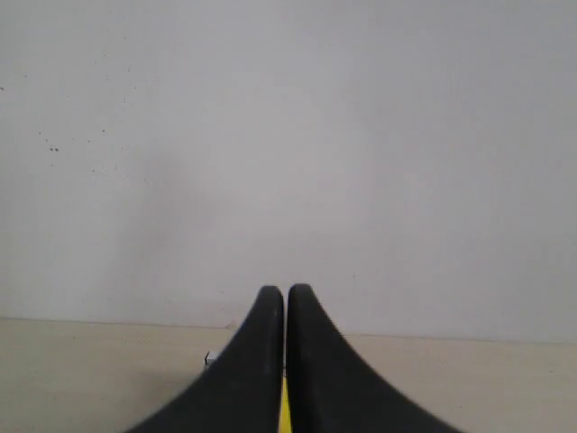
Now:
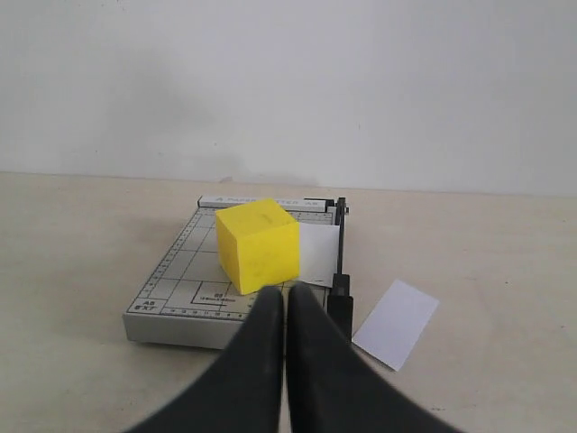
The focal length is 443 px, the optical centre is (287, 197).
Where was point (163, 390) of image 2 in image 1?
out of view
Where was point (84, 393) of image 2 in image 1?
out of view
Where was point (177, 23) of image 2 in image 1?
[192, 192]
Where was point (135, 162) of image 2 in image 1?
[147, 310]
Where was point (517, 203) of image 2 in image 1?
[508, 349]
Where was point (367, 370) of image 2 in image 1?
on the gripper
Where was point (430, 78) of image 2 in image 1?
[415, 236]
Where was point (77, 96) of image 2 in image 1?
[99, 251]
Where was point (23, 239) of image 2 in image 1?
[40, 400]
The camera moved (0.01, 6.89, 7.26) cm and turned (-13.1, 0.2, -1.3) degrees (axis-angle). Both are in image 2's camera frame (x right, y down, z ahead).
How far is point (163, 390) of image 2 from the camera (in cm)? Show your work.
Match in image 1: out of view, so can't triangulate
Depth by eye ~ 36.4 cm
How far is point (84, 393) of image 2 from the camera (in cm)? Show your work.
Match in image 1: out of view, so can't triangulate
Depth by eye ~ 36.4 cm
